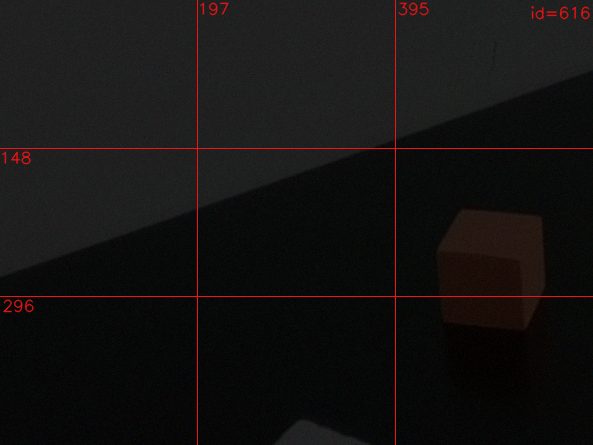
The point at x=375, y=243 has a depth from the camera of 0.580m.
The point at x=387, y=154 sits 0.670m from the camera.
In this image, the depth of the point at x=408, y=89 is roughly 0.681m.
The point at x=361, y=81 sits 0.664m from the camera.
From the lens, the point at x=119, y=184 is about 0.619m away.
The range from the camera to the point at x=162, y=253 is 0.598m.
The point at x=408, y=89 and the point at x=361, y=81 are 0.033m apart.
